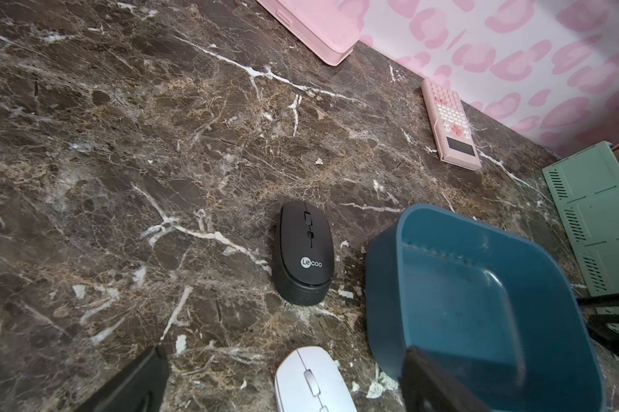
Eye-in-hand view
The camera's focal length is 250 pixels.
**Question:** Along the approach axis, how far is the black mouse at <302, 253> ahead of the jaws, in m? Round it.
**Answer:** 0.12 m

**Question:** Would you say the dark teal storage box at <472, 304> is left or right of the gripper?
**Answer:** Right

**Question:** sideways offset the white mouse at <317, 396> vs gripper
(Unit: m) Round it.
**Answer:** Right: 0.03 m

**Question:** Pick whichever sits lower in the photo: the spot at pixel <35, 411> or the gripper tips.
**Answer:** The spot at pixel <35, 411>

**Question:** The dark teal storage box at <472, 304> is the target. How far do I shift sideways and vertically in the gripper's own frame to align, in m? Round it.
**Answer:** Right: 0.23 m, down: 0.13 m

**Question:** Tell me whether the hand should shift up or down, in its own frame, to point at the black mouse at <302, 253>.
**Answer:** Down

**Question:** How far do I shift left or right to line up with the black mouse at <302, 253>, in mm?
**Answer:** Right: 18 mm

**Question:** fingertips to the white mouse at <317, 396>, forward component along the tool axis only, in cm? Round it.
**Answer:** 5 cm

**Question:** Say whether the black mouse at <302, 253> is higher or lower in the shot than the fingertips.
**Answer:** Higher

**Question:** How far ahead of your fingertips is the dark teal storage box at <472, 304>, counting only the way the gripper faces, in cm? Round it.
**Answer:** 16 cm

